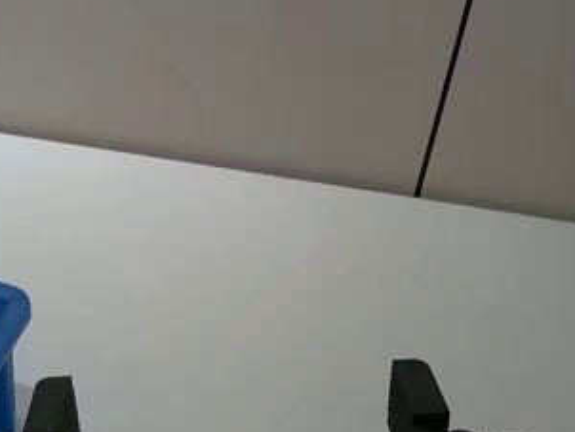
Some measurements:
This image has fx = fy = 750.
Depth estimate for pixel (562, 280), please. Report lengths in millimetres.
Roughly 515 millimetres from the viewpoint.
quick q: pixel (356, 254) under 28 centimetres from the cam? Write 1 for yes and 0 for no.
0
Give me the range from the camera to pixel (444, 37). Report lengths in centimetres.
Looks like 51.7 centimetres.
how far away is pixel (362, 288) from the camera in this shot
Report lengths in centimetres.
Estimated at 48.0 centimetres.
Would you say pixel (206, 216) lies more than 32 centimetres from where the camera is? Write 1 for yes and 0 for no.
1
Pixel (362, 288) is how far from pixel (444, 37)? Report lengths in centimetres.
About 18.0 centimetres, straight-line.
